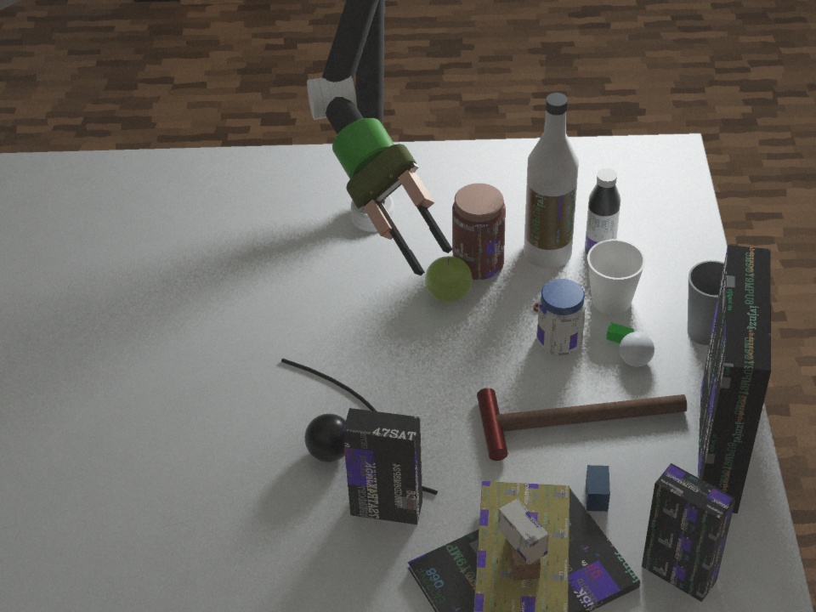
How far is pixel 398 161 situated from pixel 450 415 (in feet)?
1.343

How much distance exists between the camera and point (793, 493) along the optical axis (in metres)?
2.818

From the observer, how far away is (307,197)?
237.9cm

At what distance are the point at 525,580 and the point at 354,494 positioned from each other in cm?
25.5

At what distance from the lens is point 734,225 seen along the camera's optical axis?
131.62 inches

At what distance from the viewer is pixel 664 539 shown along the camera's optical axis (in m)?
1.799

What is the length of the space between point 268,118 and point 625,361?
178.9 cm

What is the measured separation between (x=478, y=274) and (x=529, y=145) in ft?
1.110

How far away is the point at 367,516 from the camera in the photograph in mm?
1931

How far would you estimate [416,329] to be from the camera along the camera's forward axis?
2.169 metres

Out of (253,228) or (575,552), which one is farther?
(253,228)

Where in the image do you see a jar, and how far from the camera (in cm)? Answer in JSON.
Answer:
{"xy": [479, 229], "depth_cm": 215.2}

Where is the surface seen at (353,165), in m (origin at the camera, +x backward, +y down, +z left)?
(-1.848, -0.179, 0.070)

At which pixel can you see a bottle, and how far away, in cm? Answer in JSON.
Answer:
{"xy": [603, 209], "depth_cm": 218.5}

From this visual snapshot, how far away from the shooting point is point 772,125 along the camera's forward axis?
11.772ft

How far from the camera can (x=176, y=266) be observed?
2.276 metres

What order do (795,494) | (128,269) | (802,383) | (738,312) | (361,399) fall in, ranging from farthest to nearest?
(802,383)
(795,494)
(128,269)
(361,399)
(738,312)

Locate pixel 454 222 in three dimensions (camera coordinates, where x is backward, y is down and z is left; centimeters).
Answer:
(-217.6, -12.6, -7.0)

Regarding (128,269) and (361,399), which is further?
(128,269)
